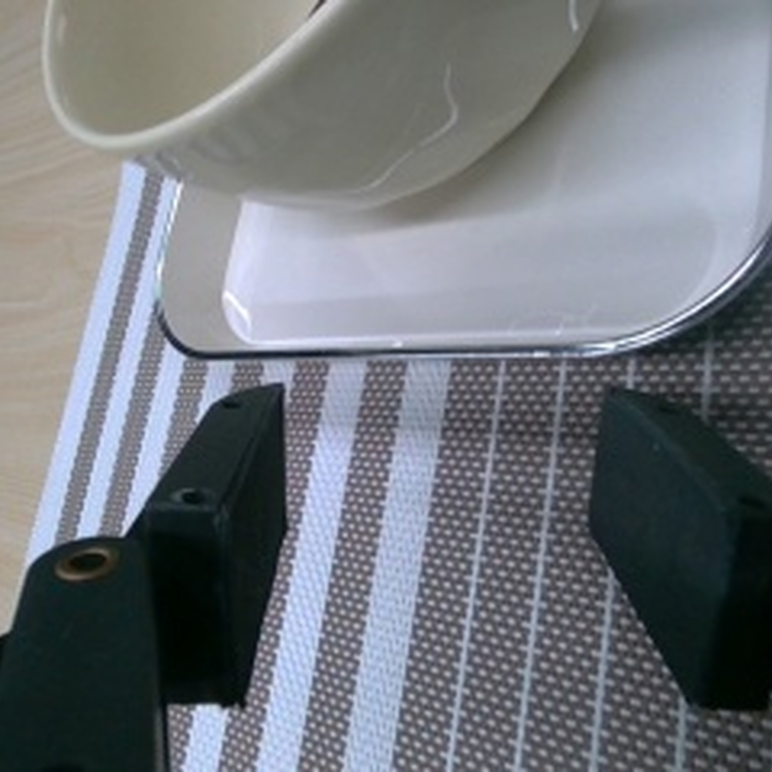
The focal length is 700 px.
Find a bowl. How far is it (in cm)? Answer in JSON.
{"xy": [284, 104], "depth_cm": 10.0}
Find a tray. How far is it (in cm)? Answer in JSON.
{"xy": [596, 233], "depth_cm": 13.4}
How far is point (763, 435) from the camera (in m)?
0.110
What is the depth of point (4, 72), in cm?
36.5
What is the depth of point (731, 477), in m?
0.071
